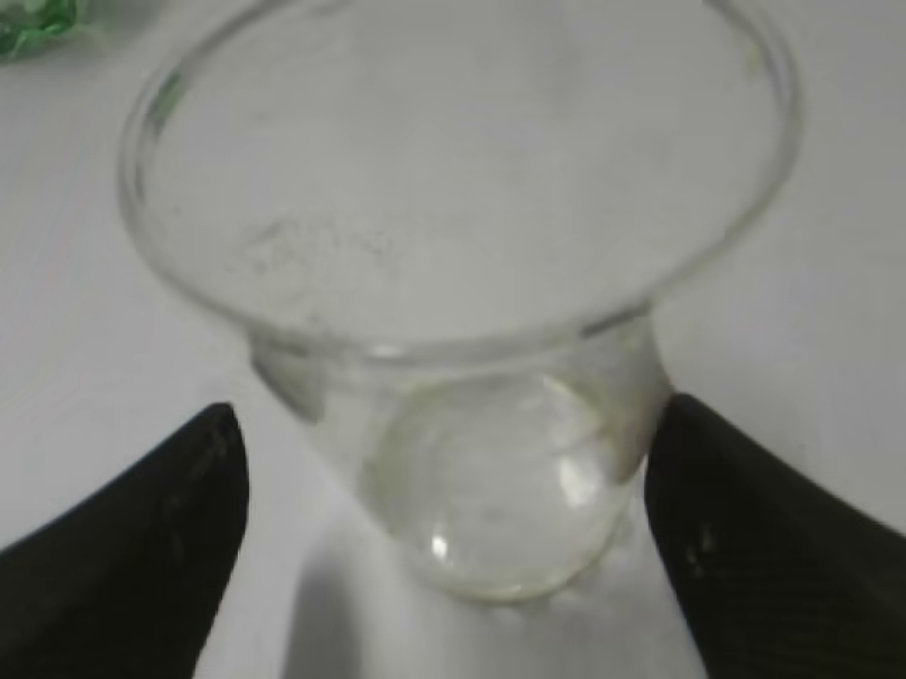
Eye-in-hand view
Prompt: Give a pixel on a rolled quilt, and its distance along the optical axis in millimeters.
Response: No rolled quilt in view, so I can't say.

Prompt: sideways + vertical offset from gripper axis to the cup near (467, 311)
No need to be exact. Use a full sentence.
Response: Lining up the fingers on the cup near (467, 311) means moving them 6mm right and 0mm up.

